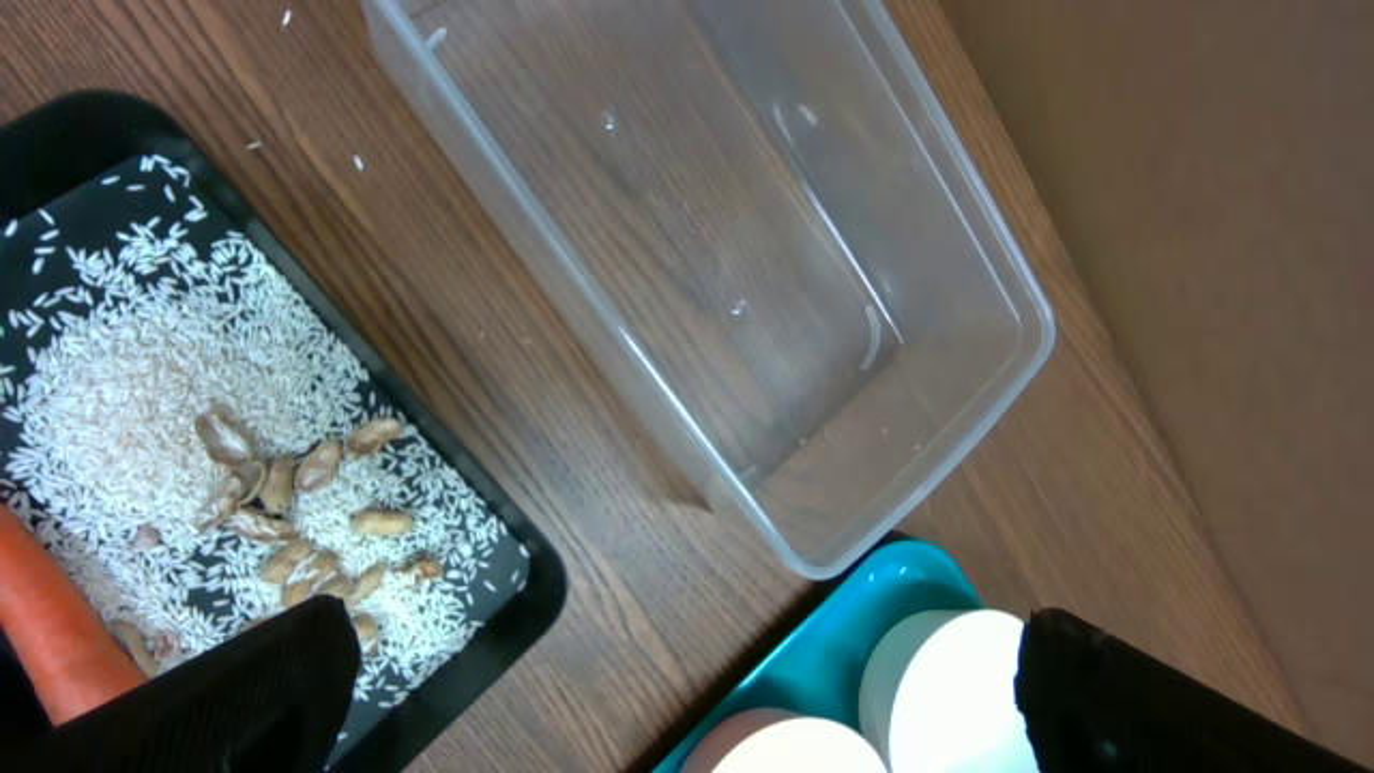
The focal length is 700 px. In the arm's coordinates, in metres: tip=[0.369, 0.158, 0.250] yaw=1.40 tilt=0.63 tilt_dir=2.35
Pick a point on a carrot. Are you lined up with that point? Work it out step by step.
Carrot: pixel (82, 673)
Going straight down, the gripper lands at: (475, 480)
Error right in the image ≈ -0.139 m
Error up in the image ≈ -0.065 m
Image right, in the arm's axes = (cos(yaw), sin(yaw)) = (cos(1.40), sin(1.40)) = (0.170, 0.985)
Image up, in the arm's axes = (-sin(yaw), cos(yaw)) = (-0.985, 0.170)
Move = error right · image right + error up · image up = -0.139 · (0.170, 0.985) + (-0.065) · (-0.985, 0.170) = (0.040, -0.148) m
New position = tip + move = (0.369, 0.158) + (0.040, -0.148) = (0.409, 0.010) m
Distance to move = √(0.040² + (-0.148)²) = 0.153 m
Lined up (within 0.02 m)? 0.153 ≥ 0.02, so no
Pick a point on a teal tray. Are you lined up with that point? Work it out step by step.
Teal tray: pixel (909, 580)
Going straight down, the gripper lands at: (475, 480)
Error right in the image ≈ 0.252 m
Error up in the image ≈ -0.068 m
Image right, in the arm's axes = (cos(yaw), sin(yaw)) = (cos(1.40), sin(1.40)) = (0.170, 0.985)
Image up, in the arm's axes = (-sin(yaw), cos(yaw)) = (-0.985, 0.170)
Move = error right · image right + error up · image up = 0.252 · (0.170, 0.985) + (-0.068) · (-0.985, 0.170) = (0.110, 0.237) m
New position = tip + move = (0.369, 0.158) + (0.110, 0.237) = (0.479, 0.395) m
Distance to move = √(0.110² + 0.237²) = 0.261 m
Lined up (within 0.02 m)? 0.261 ≥ 0.02, so no
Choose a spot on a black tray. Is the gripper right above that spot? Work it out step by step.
Black tray: pixel (97, 127)
Going straight down, the gripper lands at: (475, 480)
Error right in the image ≈ -0.142 m
Error up in the image ≈ 0.137 m
Image right, in the arm's axes = (cos(yaw), sin(yaw)) = (cos(1.40), sin(1.40)) = (0.170, 0.985)
Image up, in the arm's axes = (-sin(yaw), cos(yaw)) = (-0.985, 0.170)
Move = error right · image right + error up · image up = -0.142 · (0.170, 0.985) + 0.137 · (-0.985, 0.170) = (-0.159, -0.117) m
New position = tip + move = (0.369, 0.158) + (-0.159, -0.117) = (0.210, 0.041) m
Distance to move = √((-0.159)² + (-0.117)²) = 0.197 m
Lined up (within 0.02 m)? 0.197 ≥ 0.02, so no
